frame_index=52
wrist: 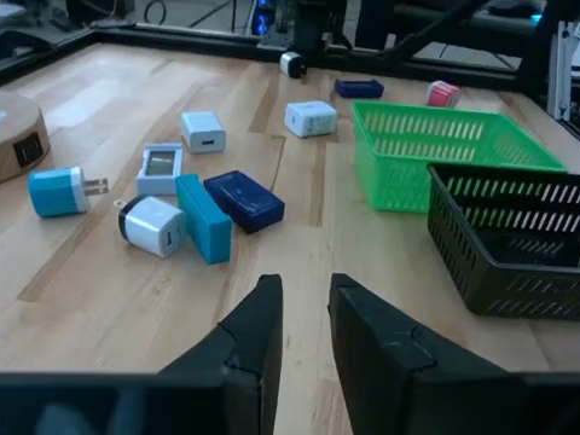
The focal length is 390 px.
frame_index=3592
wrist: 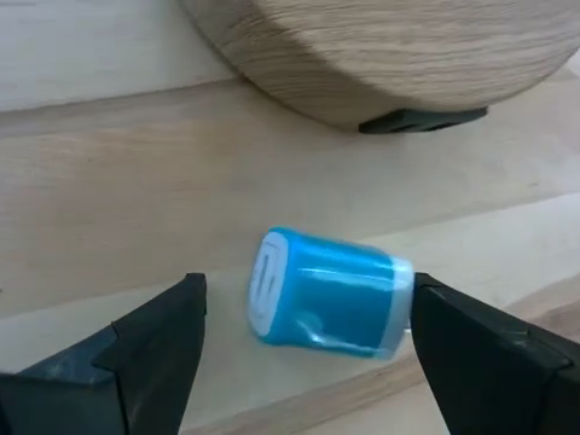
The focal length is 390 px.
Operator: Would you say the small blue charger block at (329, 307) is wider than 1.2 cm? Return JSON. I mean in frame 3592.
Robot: {"result": true}
